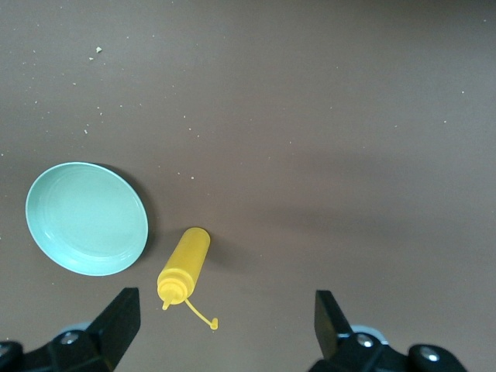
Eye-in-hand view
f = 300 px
(1) Which of the yellow squeeze bottle and the mint-green plate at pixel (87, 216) is closer to the fingertips?
Solution: the yellow squeeze bottle
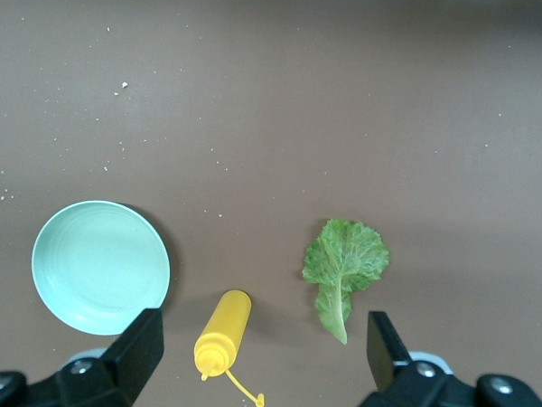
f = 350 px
(2) Which of the leaf at pixel (348, 257) and the mint-green plate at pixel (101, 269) is closer to the fingertips?
Solution: the leaf
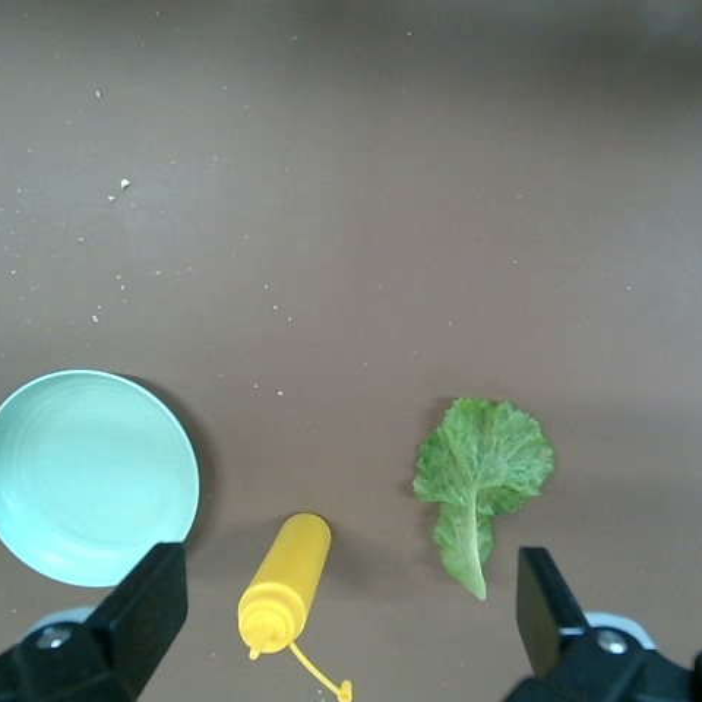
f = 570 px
(3) Which of the leaf and the mint-green plate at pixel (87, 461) is closer to the fingertips?
Solution: the leaf
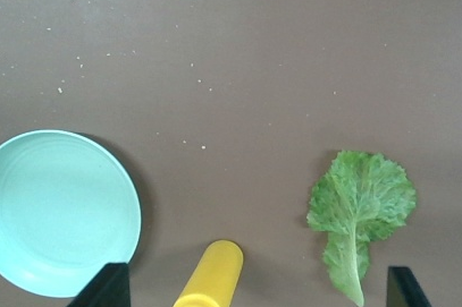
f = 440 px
(4) Which of the mint-green plate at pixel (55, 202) and the leaf is closer to the fingertips?
Solution: the leaf
